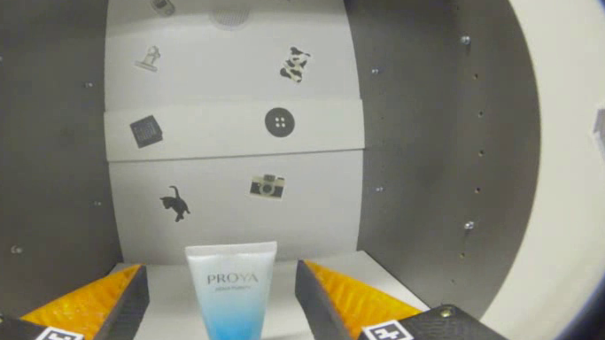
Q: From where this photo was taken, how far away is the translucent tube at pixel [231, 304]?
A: 14.3 cm.
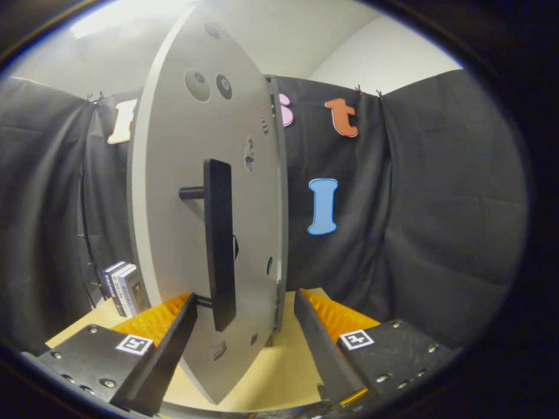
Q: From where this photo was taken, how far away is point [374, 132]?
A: 96.5 cm.
